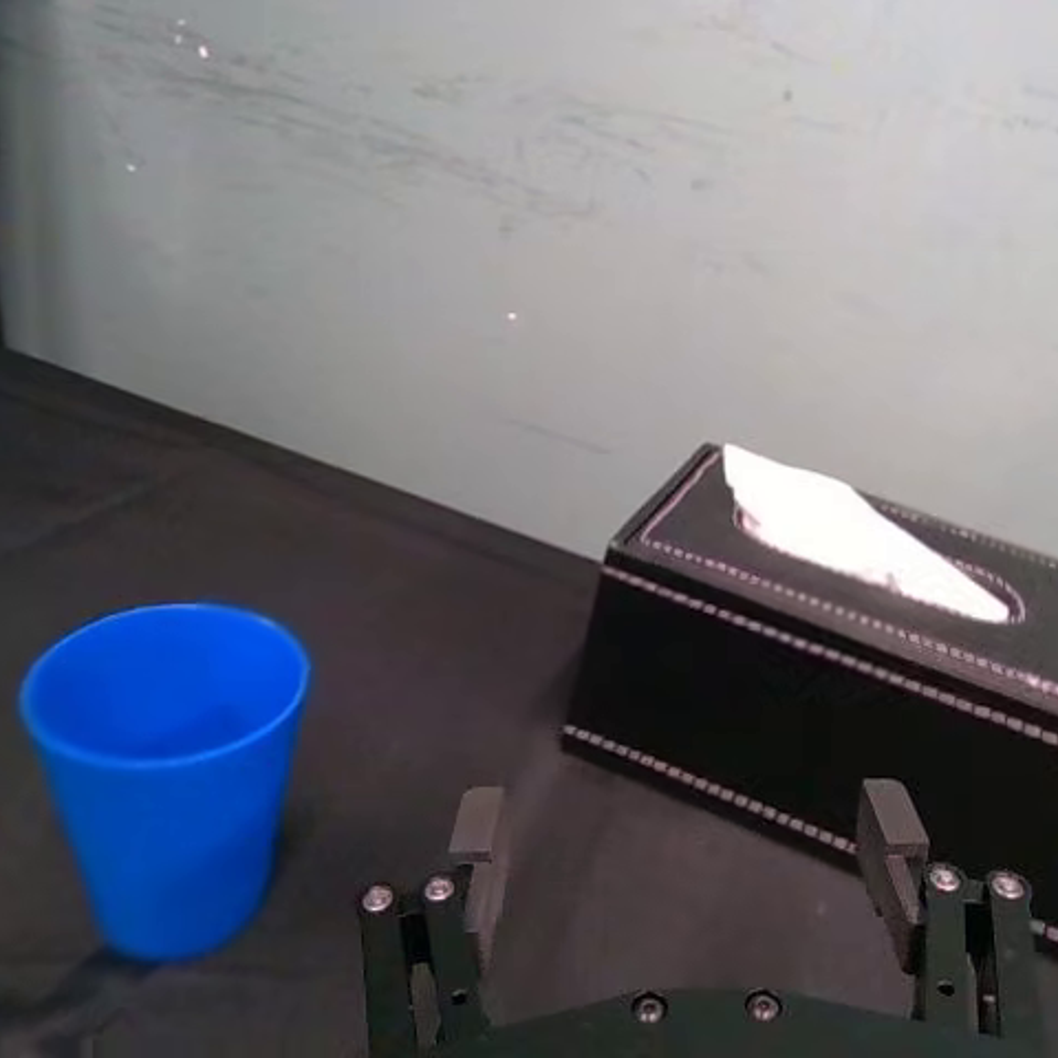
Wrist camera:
The width across the blue cup near (162, 715) works out to 6 cm.
